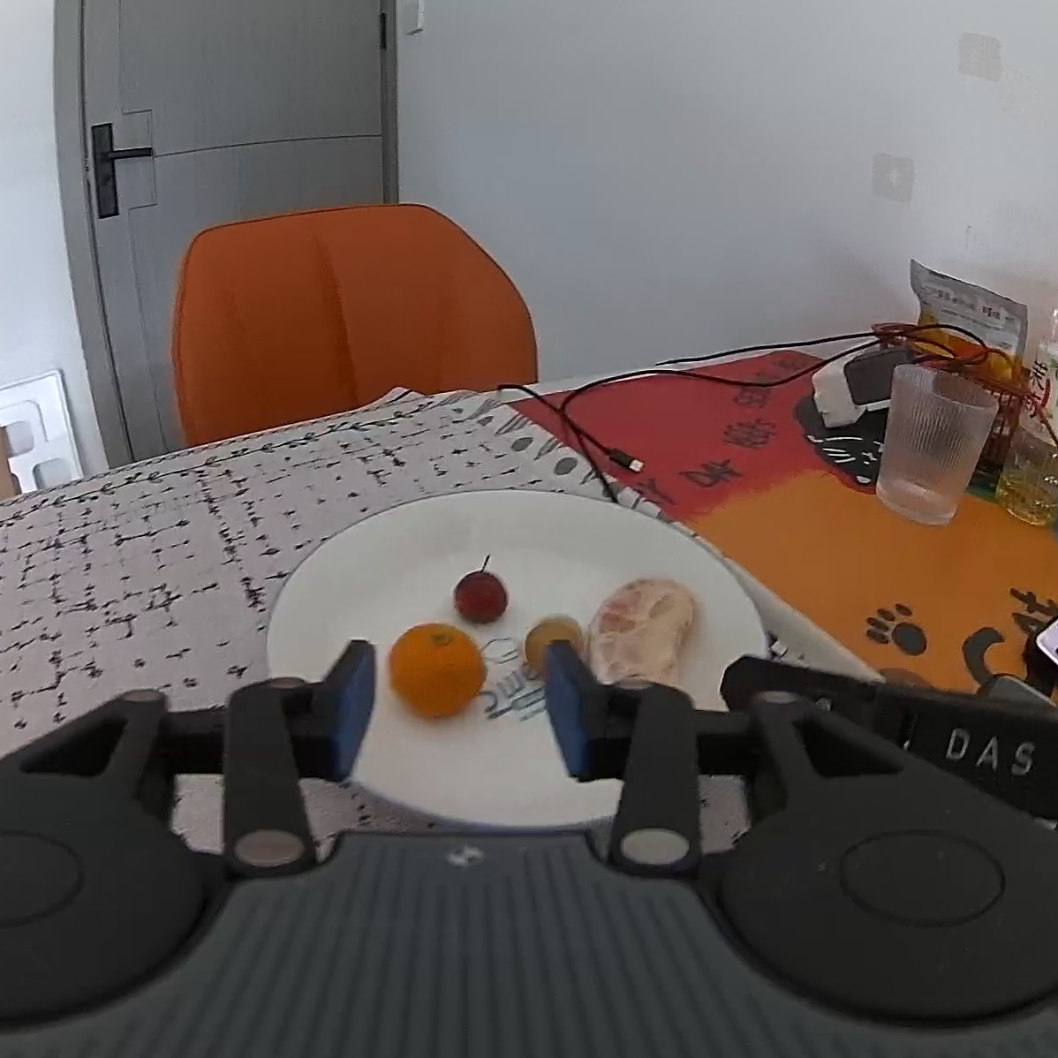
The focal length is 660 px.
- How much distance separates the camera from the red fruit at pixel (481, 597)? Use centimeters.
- 29.9 centimeters
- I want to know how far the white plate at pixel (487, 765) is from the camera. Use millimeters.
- 234 millimeters
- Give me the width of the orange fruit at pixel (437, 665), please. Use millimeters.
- 37 millimeters
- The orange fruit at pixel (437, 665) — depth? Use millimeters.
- 244 millimeters
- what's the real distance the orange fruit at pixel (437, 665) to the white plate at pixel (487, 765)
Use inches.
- 1.7 inches
